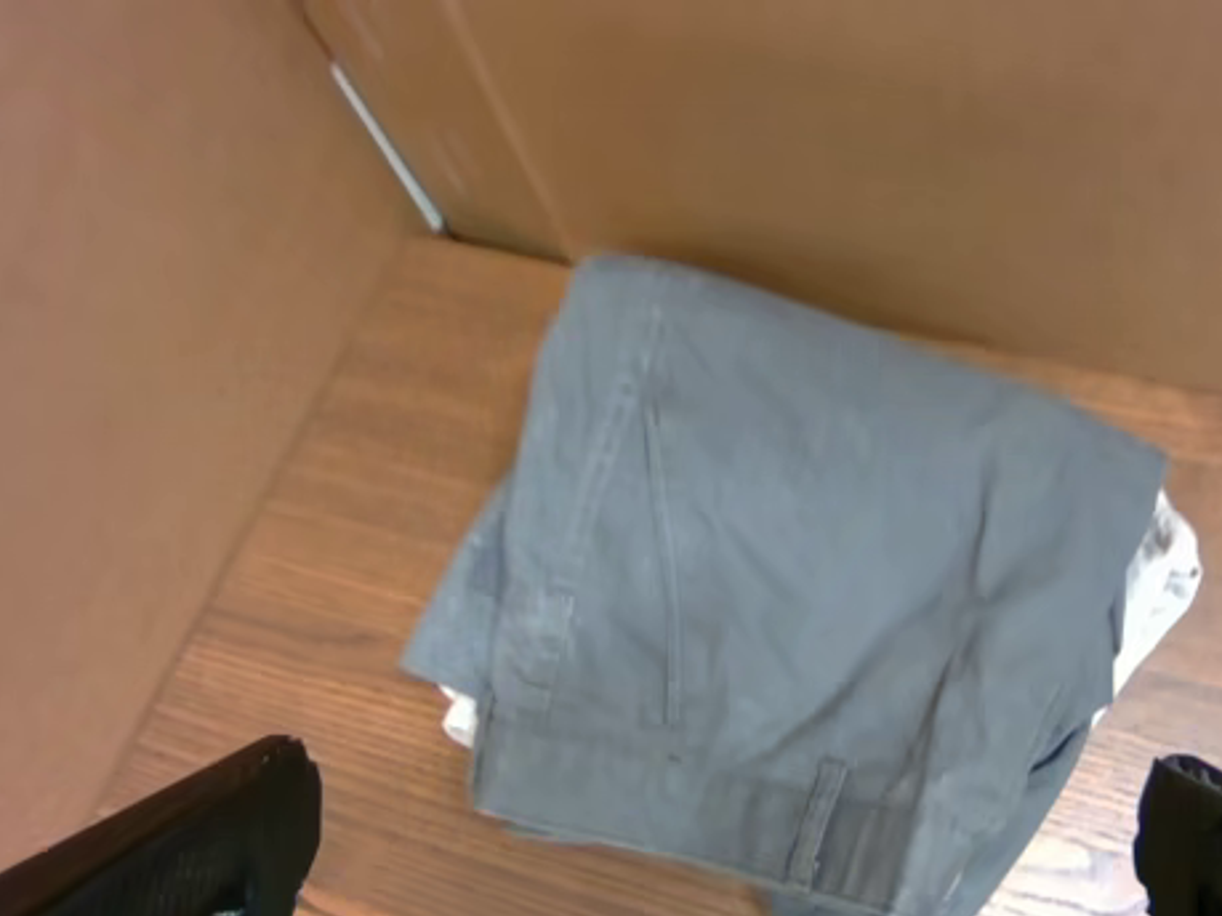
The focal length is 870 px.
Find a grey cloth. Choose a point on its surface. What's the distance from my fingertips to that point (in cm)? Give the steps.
Where the fingertips would meet: at (724, 788), depth ≈ 9.5 cm
Grey cloth: at (768, 624), depth ≈ 35.7 cm
Ahead = object depth − fingertip depth = 35.7 − 9.5 = 26.2 cm
Right of the fingertips ≈ 1.5 cm
Down from the fingertips ≈ 2.5 cm
Total distance = √(ahead² + right² + down²) = √(26.2² + 1.5² + 2.5²) = 26.4 cm
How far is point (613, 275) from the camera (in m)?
0.392
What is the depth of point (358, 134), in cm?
50.7
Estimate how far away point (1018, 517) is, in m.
0.353
